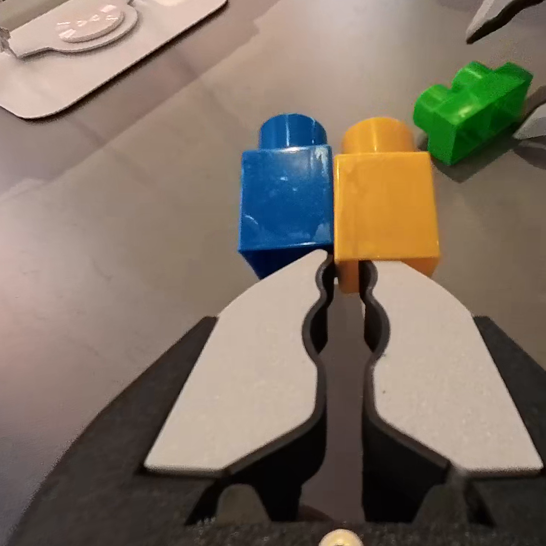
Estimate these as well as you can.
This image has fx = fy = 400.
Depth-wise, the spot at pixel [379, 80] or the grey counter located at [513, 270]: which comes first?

grey counter located at [513, 270]

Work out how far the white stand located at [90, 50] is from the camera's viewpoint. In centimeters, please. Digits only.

39.9

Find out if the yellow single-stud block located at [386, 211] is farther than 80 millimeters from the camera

yes

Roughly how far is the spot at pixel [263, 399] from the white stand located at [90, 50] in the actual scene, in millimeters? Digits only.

422

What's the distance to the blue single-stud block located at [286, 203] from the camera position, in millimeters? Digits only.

130

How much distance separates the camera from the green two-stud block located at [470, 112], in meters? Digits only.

0.201

